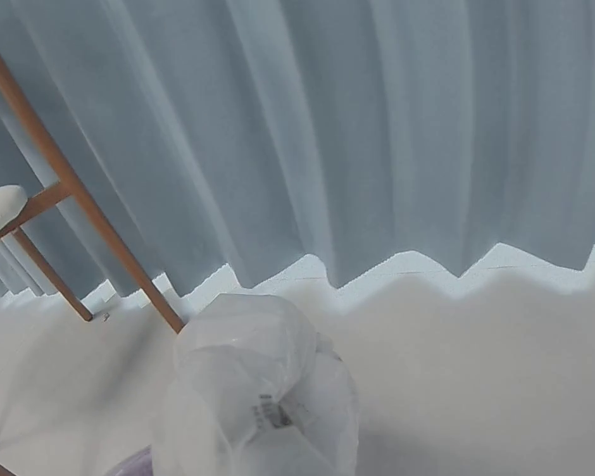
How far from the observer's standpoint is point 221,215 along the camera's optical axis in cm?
55.9

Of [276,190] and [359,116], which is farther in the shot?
[276,190]

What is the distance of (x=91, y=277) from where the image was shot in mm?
787

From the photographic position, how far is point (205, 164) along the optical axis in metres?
0.508

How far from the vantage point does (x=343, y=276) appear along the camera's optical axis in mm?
599

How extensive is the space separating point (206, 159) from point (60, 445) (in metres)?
0.606

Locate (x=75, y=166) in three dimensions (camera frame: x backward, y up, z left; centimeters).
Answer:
(-58.1, 16.1, 45.5)

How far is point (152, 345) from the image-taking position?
62.2 cm

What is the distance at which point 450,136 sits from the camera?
448mm

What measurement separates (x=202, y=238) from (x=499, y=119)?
574mm

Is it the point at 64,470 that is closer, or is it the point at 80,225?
the point at 64,470

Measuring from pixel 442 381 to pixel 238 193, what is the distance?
43.9 centimetres

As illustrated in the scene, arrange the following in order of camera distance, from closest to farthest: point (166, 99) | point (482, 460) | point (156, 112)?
point (482, 460) < point (166, 99) < point (156, 112)

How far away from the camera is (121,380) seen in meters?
0.558

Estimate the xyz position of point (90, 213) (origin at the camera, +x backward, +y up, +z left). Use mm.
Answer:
(-461, 46, 328)

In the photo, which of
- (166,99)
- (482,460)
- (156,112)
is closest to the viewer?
(482,460)

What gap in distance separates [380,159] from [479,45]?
22.0cm

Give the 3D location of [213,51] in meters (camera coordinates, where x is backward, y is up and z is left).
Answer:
(-0.446, 0.280, 0.115)

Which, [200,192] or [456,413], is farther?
[200,192]

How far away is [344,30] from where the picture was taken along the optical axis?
398 millimetres

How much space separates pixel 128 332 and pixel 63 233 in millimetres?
315

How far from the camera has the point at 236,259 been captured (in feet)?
2.056

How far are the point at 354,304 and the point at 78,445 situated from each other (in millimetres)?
583
